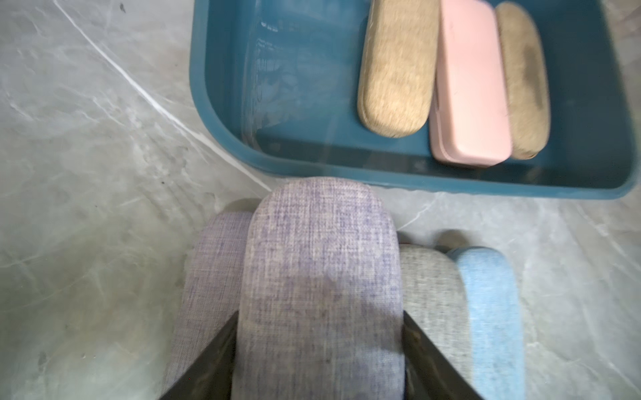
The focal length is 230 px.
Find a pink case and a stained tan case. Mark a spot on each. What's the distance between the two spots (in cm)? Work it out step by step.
Pink case: at (470, 138), depth ≈ 20.1 cm
Stained tan case: at (401, 36), depth ≈ 19.4 cm
Difference in the image plane ≈ 10.3 cm
Depth difference = 20.1 − 19.4 = 0.7 cm
Distance = √(difference in the image plane² + depth difference²) = √(10.3² + 0.7²) = 10.3 cm
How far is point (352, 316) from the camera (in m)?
0.073
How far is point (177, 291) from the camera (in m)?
0.161
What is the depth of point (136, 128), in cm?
17.2
